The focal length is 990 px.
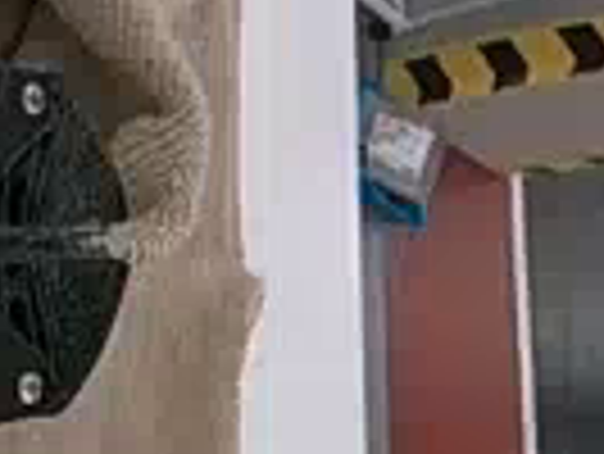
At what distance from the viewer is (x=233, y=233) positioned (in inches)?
14.71

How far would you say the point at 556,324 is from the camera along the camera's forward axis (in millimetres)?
3257

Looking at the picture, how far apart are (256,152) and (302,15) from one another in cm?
8.4

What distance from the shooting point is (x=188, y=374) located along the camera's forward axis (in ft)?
1.105

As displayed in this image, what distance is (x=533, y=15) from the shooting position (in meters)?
2.122

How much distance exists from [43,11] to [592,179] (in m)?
3.807

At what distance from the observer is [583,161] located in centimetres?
278.4

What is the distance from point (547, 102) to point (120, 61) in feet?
7.130

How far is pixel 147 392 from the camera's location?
0.323 m

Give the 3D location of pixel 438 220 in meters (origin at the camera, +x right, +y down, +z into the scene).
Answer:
(0.354, -0.018, 2.517)

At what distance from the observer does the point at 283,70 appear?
44.7 centimetres

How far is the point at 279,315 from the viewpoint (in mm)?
418

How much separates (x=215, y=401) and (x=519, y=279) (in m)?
2.760

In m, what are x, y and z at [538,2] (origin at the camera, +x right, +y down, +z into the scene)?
(0.519, -0.494, 2.116)

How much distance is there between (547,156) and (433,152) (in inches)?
27.93

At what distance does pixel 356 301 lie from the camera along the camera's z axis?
1.538ft

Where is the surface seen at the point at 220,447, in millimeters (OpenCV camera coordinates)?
(-26, 74, 339)
